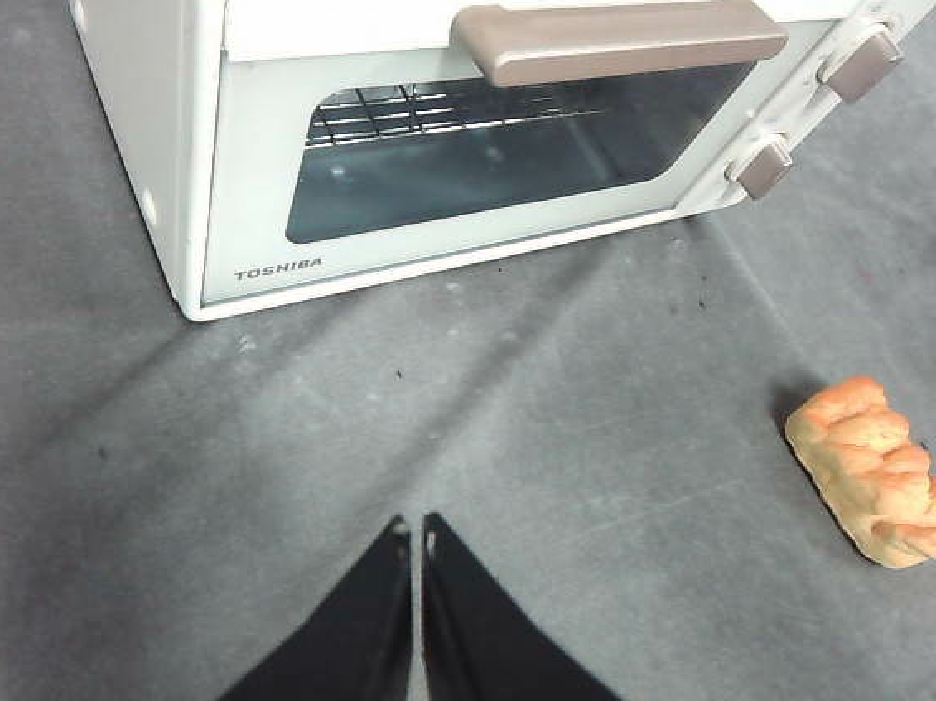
On which side, left or right, of the fingers is the handle at (547,45)? Use a full sentence.
Answer:
In this image, the handle at (547,45) sits on the gripper's right.
Is the gripper more to the left than the bread at (872,476) is? Write 1 for yes and 0 for no.
Answer:
1
Tool tip moves 8 centimeters along its heading. Still short of the handle at (547,45) afterwards? Write 1 for yes and 0 for no.
Answer:
1
Which way, up or down in its own camera frame, should the end effector shift to point directly at the handle at (547,45)? Use a full sentence.
Answer:
To be aimed dead at the handle at (547,45), I should move in my camera view up.
